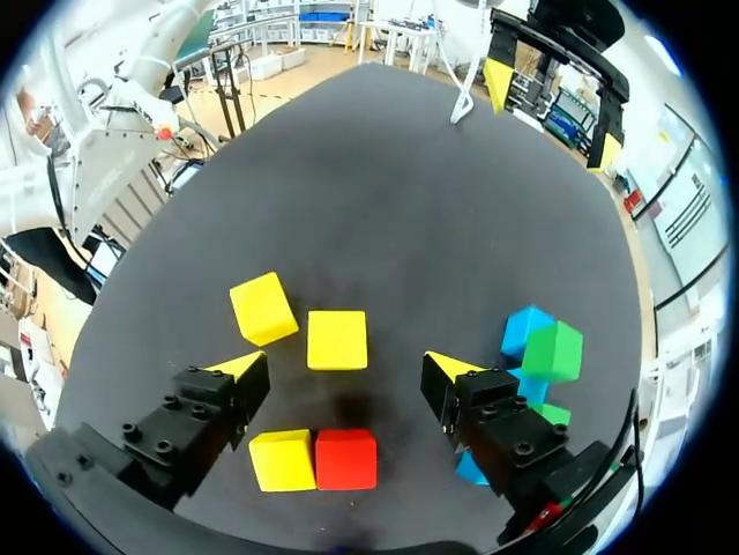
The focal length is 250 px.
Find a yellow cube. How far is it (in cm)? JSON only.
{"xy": [337, 340], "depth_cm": 11.8}
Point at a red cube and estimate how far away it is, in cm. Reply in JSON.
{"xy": [346, 459], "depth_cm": 9.0}
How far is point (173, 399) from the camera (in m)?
0.057
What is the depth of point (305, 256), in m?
0.171
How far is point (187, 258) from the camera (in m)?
0.164
